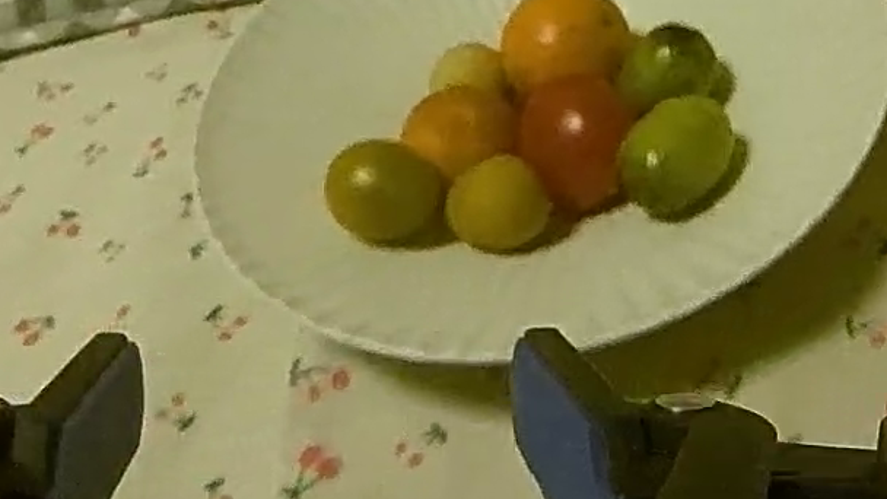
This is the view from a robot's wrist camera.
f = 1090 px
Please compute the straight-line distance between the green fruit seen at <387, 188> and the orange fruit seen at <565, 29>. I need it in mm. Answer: About 73 mm
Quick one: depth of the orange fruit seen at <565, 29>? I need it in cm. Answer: About 31.8 cm
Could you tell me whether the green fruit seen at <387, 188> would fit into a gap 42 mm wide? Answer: Yes
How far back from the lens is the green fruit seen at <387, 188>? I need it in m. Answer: About 0.296 m
